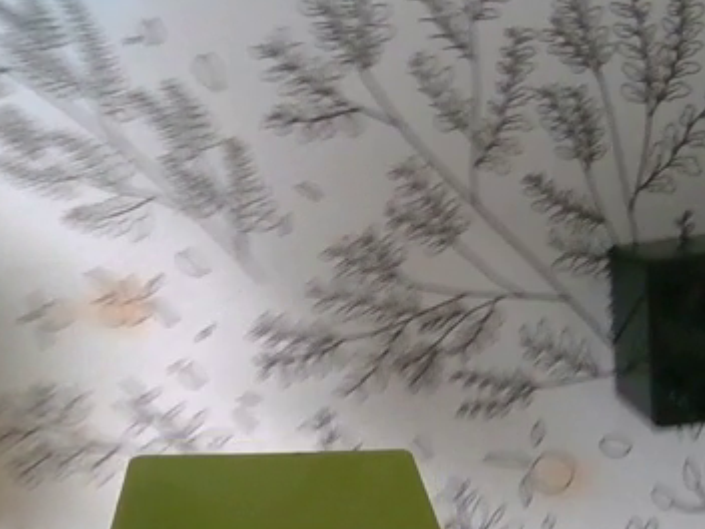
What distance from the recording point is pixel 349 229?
0.156m

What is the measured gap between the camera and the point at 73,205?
153 millimetres

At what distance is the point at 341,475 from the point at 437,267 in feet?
0.253

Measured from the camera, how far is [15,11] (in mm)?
147

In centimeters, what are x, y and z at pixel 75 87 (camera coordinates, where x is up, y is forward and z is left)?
(3.4, 14.9, 5.4)

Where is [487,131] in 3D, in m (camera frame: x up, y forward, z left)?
(0.025, 0.155, -0.025)

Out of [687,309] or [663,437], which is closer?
[687,309]

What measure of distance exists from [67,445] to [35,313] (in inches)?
1.16

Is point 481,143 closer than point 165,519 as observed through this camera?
No

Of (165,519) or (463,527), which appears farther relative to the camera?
(463,527)

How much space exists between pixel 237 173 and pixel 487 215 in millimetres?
49

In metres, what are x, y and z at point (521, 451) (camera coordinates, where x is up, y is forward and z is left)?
(-0.039, 0.165, -0.035)

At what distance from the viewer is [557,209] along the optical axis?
6.21 inches

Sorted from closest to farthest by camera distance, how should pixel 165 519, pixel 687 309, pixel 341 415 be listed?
pixel 165 519 → pixel 687 309 → pixel 341 415

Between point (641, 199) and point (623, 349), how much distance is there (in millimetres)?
29

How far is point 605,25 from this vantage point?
15.3 centimetres

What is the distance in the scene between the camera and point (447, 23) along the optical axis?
151 mm

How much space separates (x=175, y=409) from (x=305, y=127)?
0.064 metres

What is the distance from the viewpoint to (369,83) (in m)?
0.152

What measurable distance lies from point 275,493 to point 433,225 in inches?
3.32

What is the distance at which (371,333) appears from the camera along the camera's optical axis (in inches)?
6.29

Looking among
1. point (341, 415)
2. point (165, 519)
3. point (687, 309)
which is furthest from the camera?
point (341, 415)

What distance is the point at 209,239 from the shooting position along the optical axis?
6.11 inches
